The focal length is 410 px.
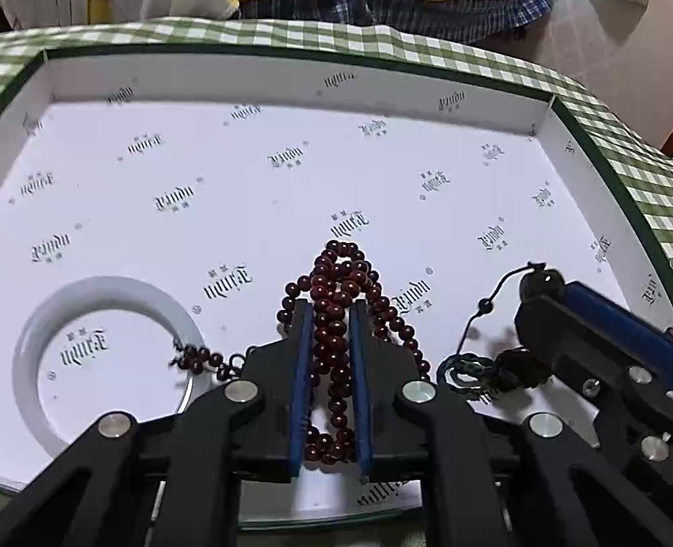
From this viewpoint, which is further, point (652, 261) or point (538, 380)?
point (652, 261)

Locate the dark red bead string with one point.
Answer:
(340, 288)

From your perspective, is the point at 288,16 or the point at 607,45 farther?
the point at 607,45

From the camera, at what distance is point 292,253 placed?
6.49 inches

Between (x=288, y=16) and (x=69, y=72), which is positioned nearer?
(x=69, y=72)

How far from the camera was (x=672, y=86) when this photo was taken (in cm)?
104.6

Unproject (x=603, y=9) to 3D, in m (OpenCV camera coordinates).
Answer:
(1.022, -0.936, 1.049)

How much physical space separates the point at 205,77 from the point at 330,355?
167 millimetres

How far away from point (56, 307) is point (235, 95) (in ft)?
0.494

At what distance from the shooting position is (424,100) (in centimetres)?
23.0

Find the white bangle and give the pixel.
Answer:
(34,349)

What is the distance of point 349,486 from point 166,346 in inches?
2.99

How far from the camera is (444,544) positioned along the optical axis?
0.050 metres

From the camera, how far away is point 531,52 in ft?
4.424

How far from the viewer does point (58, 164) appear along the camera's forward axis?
164 mm

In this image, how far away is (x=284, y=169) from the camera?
0.191m

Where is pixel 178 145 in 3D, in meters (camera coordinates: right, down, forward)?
(-0.079, -0.062, 0.187)

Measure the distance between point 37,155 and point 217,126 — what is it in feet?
0.331

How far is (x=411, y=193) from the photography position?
0.199 m
